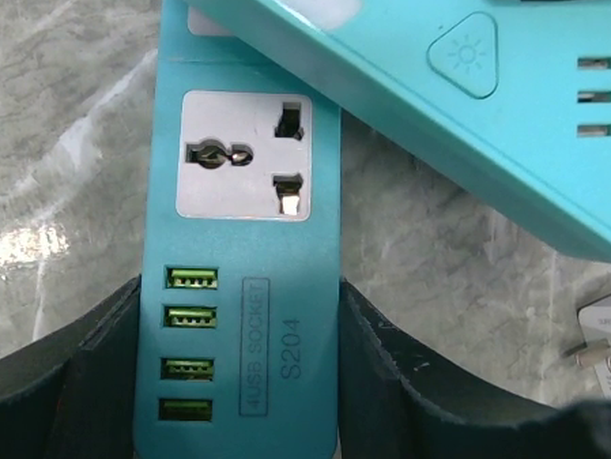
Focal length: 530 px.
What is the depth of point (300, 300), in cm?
12.7
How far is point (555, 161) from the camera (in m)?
0.10
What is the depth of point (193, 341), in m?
0.12
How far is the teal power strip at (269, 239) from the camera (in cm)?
12.8
